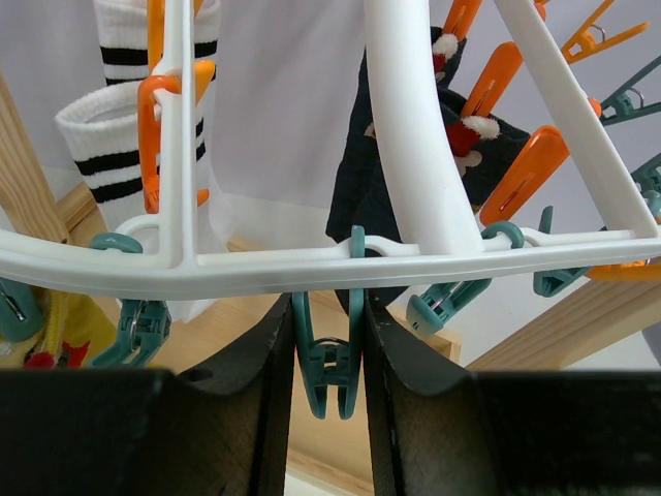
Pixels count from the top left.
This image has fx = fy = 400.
The estimated depth of the point at column 503, row 168 from the camera is 24 cm.
Of the point at column 132, row 321 and the point at column 602, row 361, the one with the larger depth is the point at column 602, row 361.
The estimated depth of the point at column 471, row 240 from the camera is 12 cm.
Along the optical axis, the point at column 99, row 147 is offset behind the point at column 474, row 271 by 7 cm.
Measured point to point, the point at column 503, row 168 and the point at column 471, row 240 are 14 cm apart.
